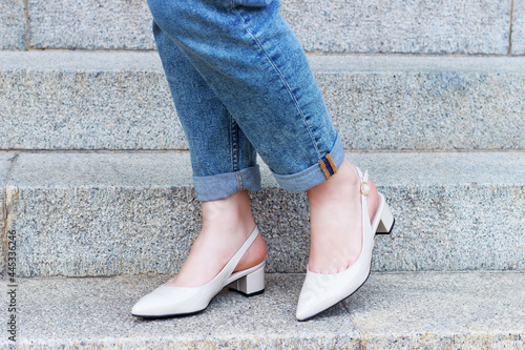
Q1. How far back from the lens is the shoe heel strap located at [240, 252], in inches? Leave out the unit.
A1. 55.7

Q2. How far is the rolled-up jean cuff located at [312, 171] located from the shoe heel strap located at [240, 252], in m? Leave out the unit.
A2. 0.241

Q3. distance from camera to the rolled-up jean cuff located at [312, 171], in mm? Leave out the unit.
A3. 1265

